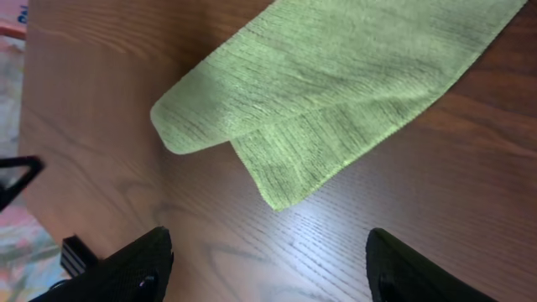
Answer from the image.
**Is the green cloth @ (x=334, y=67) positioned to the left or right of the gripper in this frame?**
right

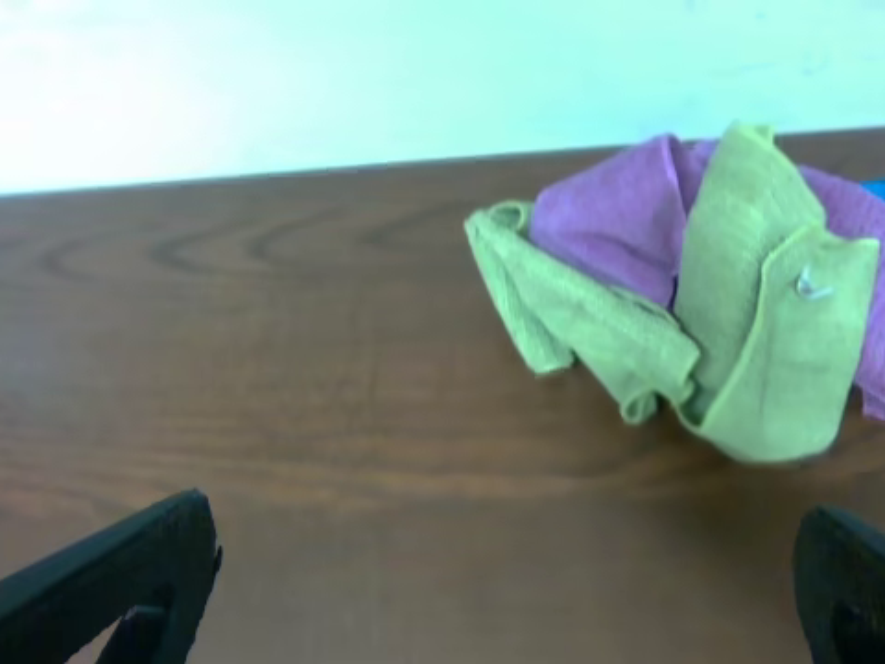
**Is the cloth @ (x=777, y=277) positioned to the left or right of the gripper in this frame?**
right

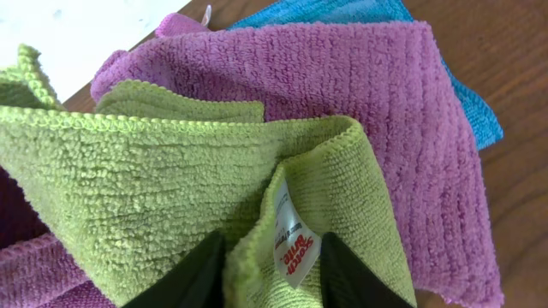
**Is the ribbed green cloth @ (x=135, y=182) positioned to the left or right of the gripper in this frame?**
left

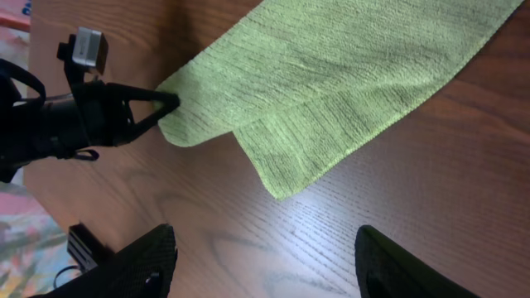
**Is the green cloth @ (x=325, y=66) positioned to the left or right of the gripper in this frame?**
right

